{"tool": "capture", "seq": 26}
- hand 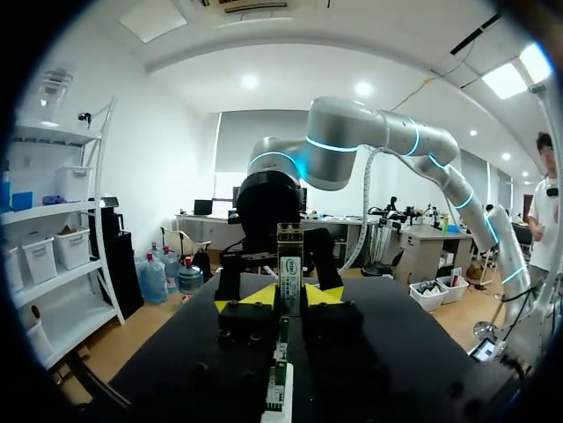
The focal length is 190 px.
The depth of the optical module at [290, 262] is 0.1 m.
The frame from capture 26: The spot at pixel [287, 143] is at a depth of 0.3 m.
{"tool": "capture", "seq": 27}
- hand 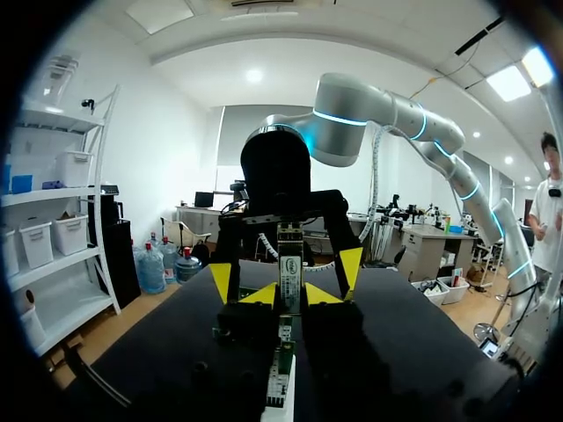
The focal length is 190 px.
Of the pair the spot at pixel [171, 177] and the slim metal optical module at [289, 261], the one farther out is the spot at pixel [171, 177].
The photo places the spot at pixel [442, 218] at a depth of 2.2 m.
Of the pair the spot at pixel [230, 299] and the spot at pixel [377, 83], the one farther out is the spot at pixel [377, 83].
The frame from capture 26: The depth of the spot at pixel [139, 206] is 1.6 m.
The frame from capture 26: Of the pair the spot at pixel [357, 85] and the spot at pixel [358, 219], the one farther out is the spot at pixel [358, 219].
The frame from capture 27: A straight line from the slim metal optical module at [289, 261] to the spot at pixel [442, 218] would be 3.2 m long.
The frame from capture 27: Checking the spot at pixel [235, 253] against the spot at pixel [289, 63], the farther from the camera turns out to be the spot at pixel [289, 63].
